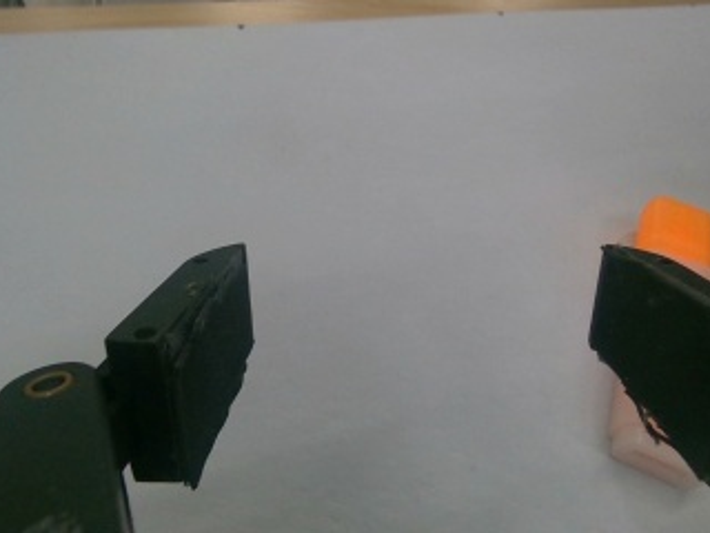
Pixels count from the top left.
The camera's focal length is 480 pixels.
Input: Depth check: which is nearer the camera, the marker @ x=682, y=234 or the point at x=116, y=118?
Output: the marker @ x=682, y=234
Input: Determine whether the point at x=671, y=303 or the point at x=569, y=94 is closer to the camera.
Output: the point at x=671, y=303
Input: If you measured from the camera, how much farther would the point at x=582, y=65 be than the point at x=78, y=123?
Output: 0.082 m
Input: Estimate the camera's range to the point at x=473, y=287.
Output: 0.177 m
